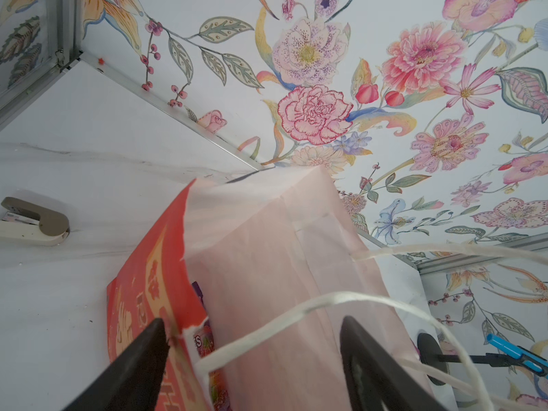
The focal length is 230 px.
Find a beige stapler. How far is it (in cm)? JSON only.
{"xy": [32, 224], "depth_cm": 25.0}
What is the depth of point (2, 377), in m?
0.214
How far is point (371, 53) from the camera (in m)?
0.382
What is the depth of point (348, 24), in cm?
35.5
